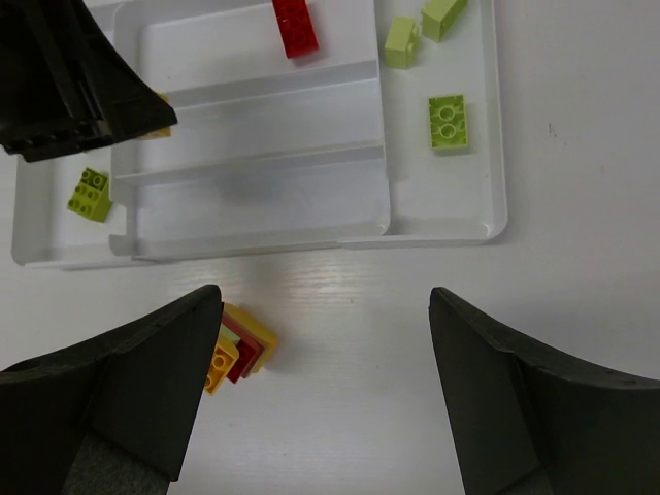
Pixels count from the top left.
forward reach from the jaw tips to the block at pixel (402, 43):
28.1 centimeters
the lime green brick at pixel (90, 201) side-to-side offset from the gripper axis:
Left by 24.7 centimeters
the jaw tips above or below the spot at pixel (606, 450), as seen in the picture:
Above
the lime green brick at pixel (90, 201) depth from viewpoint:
40.4 centimeters
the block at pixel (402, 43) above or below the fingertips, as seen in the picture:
Above
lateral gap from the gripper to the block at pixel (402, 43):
Right by 6.0 centimeters
